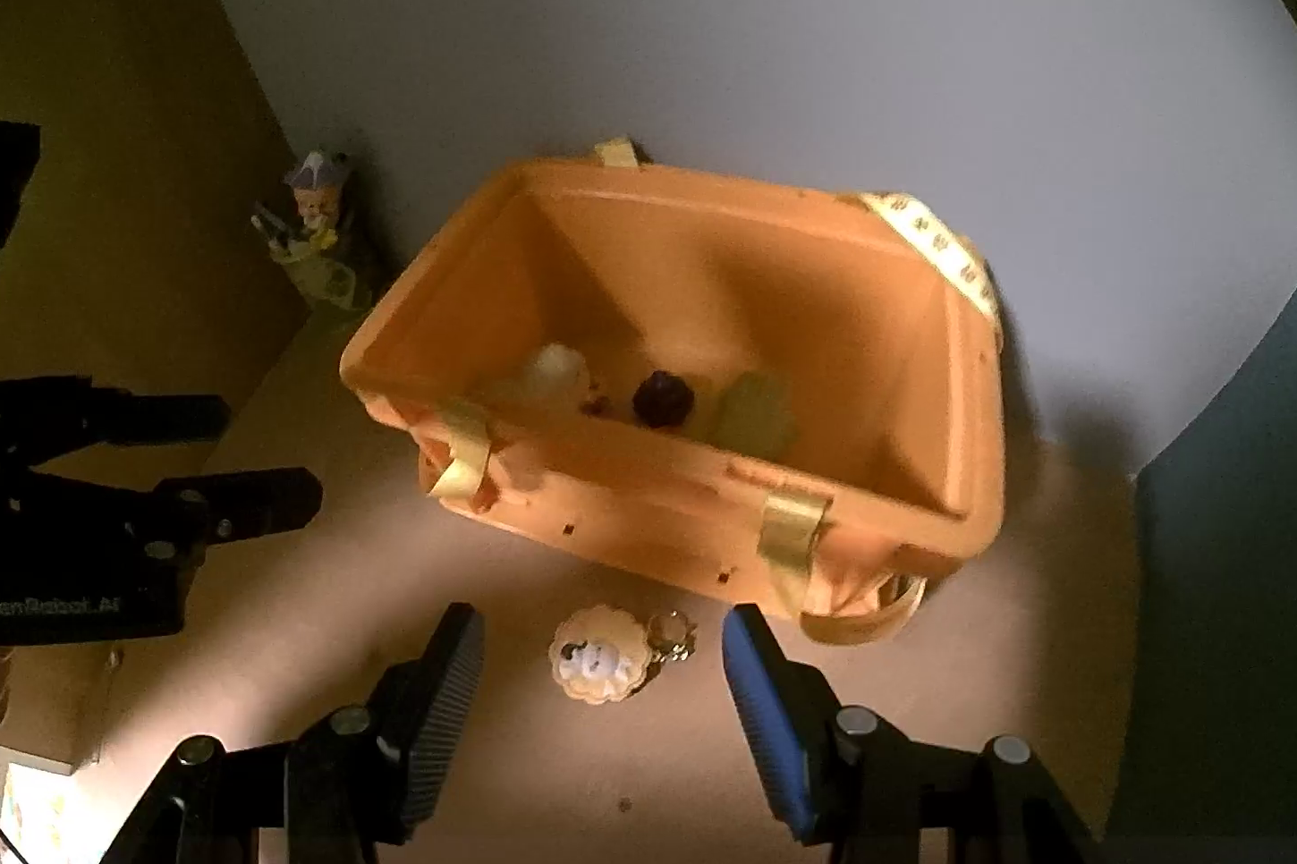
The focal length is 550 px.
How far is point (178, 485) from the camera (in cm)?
10.8
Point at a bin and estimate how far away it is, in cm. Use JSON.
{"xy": [968, 386], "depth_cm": 19.5}
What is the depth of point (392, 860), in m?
0.24
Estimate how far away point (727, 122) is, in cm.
25.2
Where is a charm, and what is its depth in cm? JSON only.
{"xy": [602, 656], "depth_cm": 28.4}
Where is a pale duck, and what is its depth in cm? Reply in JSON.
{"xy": [554, 376], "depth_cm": 31.5}
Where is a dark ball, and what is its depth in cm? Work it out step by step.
Position in the image: (665, 400)
Endpoints: (637, 389), (687, 414)
Span in the image = sqrt((687 - 637)^2 + (414 - 389)^2) = 56 px
Physical span ≈ 3.6 cm
Depth = focal length * physical span / span in the image = 550 * 3.6 / 56 = 35.4 cm
